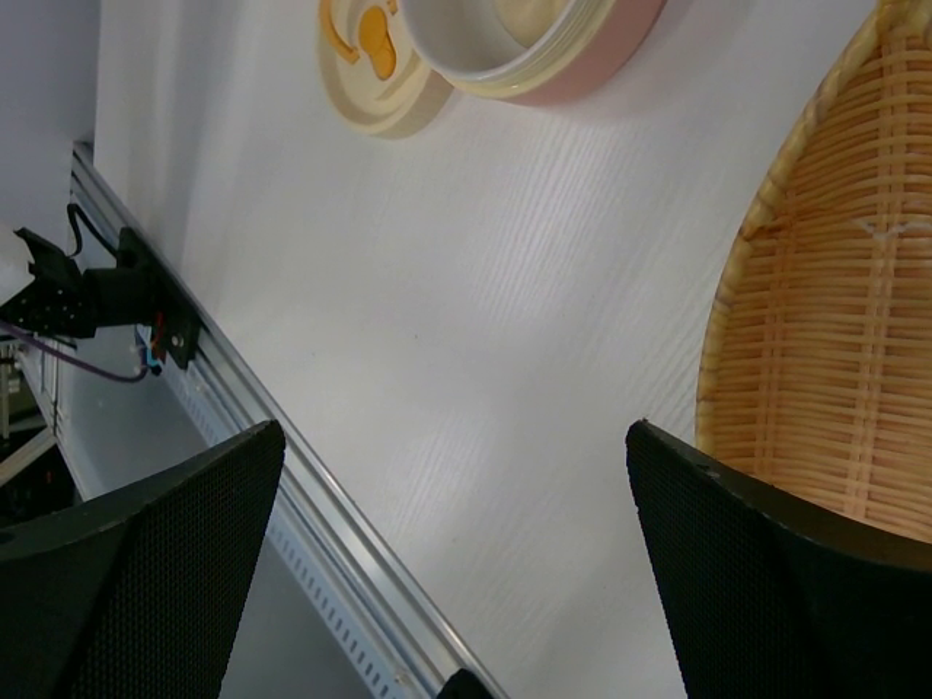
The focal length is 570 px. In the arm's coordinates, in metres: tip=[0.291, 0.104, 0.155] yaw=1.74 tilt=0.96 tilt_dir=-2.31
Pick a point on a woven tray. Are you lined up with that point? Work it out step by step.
Woven tray: at (813, 407)
Spot straight below the gripper: (665, 360)
Gap right in the picture ≈ 0.061 m
Gap up in the picture ≈ -0.008 m
Picture right, in the arm's axes = (cos(yaw), sin(yaw)) = (cos(1.74), sin(1.74)) = (-0.168, 0.986)
Picture up, in the arm's axes = (-sin(yaw), cos(yaw)) = (-0.986, -0.168)
Move = gap right * picture right + gap up * picture up = 0.061 * (-0.168, 0.986) + (-0.008) * (-0.986, -0.168) = (-0.002, 0.061) m
New position = tip + move = (0.291, 0.104) + (-0.002, 0.061) = (0.289, 0.165) m
Length of the move = sqrt((-0.002)^2 + 0.061^2) = 0.061 m
Lined up (within 0.02 m)? 0.061 >= 0.02, so no
